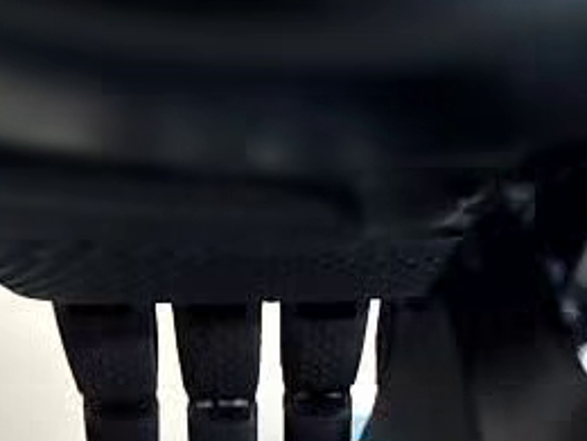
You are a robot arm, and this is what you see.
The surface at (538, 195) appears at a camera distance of 2.7 in.
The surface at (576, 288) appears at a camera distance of 2.6 in.
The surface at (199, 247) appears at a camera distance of 3.0 in.
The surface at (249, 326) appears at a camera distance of 5.4 in.
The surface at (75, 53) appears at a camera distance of 2.1 in.
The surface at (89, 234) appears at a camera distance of 2.8 in.
